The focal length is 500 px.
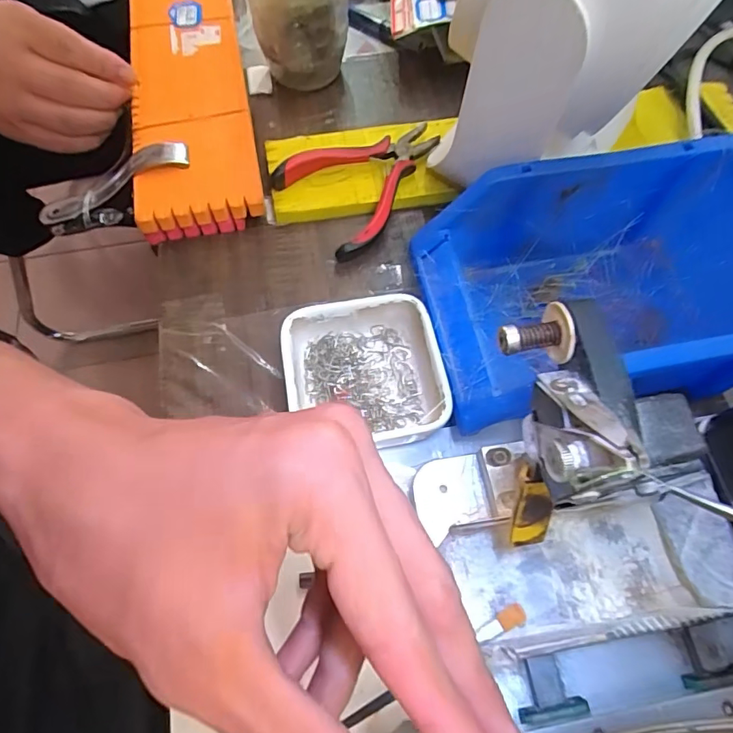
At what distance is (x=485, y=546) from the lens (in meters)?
0.232

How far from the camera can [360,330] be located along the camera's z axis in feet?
0.957

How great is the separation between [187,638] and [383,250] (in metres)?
0.264

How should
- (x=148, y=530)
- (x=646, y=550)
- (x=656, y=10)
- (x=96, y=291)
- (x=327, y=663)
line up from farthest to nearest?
(x=96, y=291)
(x=646, y=550)
(x=656, y=10)
(x=327, y=663)
(x=148, y=530)

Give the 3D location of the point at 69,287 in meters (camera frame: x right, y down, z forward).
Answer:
(-0.238, -0.064, 0.401)

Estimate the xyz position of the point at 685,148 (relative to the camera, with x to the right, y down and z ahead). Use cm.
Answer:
(16.4, -11.2, 25.7)

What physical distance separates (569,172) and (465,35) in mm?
88

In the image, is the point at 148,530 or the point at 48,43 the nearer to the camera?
the point at 148,530

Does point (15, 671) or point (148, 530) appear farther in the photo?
point (15, 671)

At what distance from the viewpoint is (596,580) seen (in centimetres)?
22.2

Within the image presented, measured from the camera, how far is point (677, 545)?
8.56 inches

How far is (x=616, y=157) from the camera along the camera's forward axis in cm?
25.9

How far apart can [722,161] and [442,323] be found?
0.556 feet

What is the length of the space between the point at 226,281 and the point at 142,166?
10.0cm

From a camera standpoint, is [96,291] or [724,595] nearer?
[724,595]

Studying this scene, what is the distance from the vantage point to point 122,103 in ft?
1.191

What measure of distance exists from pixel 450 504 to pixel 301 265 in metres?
0.178

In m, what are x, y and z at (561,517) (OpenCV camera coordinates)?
(0.092, 0.071, 0.235)

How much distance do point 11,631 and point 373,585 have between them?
12.25 inches

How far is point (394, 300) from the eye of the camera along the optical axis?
0.916ft

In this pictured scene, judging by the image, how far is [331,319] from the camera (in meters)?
0.281

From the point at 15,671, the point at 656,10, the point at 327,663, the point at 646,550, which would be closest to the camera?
the point at 327,663

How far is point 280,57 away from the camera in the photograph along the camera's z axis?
1.239ft
